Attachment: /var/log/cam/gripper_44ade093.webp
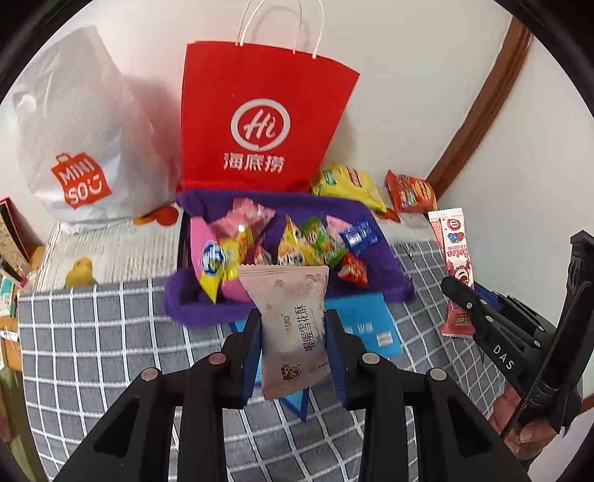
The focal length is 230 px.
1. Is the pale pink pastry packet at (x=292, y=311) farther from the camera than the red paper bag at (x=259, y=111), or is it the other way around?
the red paper bag
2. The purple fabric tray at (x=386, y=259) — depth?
36.2 cm
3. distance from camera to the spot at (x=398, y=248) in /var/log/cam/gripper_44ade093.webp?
42.6 cm
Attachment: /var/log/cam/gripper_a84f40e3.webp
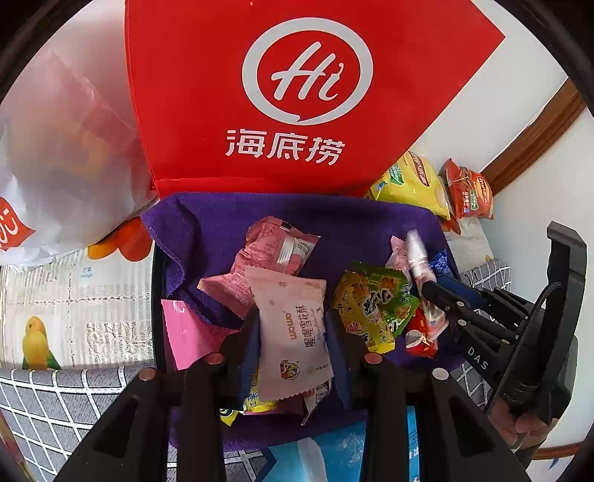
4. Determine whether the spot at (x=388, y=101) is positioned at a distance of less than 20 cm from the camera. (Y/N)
Y
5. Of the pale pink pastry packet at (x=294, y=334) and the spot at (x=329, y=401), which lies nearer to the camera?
the pale pink pastry packet at (x=294, y=334)
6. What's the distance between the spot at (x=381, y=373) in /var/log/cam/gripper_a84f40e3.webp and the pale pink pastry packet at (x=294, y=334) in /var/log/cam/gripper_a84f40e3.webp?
5.6 cm
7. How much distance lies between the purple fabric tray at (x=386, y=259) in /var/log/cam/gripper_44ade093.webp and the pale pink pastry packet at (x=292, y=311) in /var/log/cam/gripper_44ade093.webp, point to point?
29.3 cm
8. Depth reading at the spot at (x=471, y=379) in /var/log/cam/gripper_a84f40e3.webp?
22.3 cm
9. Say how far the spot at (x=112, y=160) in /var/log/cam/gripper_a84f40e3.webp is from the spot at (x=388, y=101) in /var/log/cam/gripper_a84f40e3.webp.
22.4 cm
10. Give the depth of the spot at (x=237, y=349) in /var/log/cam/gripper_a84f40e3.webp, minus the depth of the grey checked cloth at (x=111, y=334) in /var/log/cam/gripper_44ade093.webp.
-12.1 cm
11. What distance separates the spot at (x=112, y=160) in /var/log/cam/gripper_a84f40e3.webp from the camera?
13.3 cm
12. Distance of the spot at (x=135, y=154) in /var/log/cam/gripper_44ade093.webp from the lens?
23.1 cm
